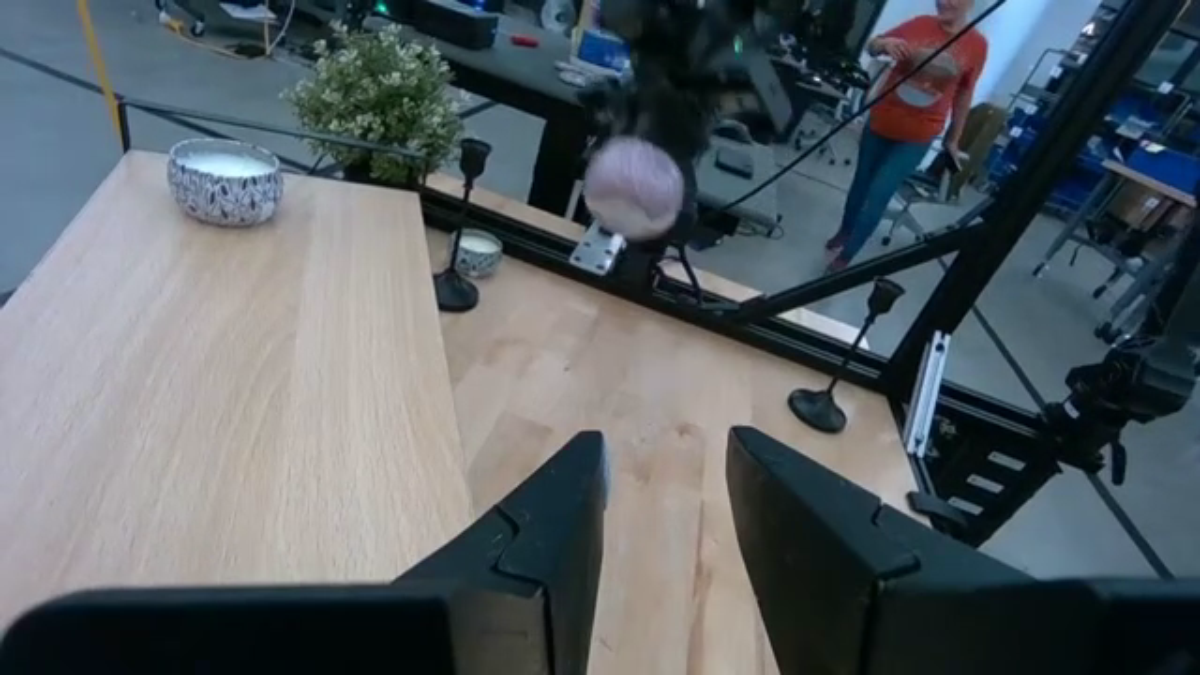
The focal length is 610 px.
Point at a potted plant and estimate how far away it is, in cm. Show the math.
Pixel: (381, 98)
Edges: (317, 54), (447, 156)
Size in pixels = √((447 − 317)² + (156 − 54)²) = 165 px
Real size ≈ 16.5 cm
Depth = focal length × real size ÷ size in pixels = 610 × 16.5 ÷ 165 = 61.0 cm
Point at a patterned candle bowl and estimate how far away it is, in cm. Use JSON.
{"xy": [225, 182], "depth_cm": 35.7}
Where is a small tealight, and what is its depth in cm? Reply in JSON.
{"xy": [479, 255], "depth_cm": 68.9}
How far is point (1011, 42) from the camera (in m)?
4.46
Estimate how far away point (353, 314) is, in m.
0.34
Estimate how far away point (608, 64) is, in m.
1.18
